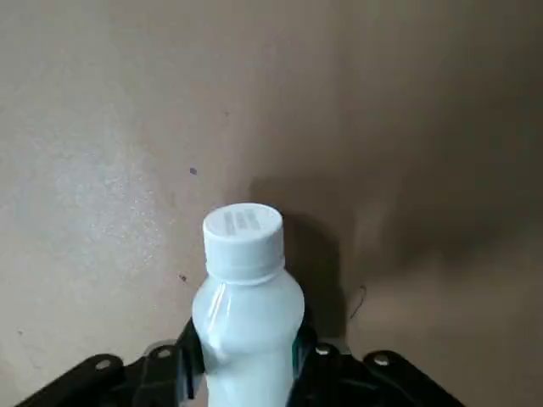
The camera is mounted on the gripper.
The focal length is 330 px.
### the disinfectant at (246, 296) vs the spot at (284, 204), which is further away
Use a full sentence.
Between the disinfectant at (246, 296) and the spot at (284, 204), the one lying at greater depth is the spot at (284, 204).

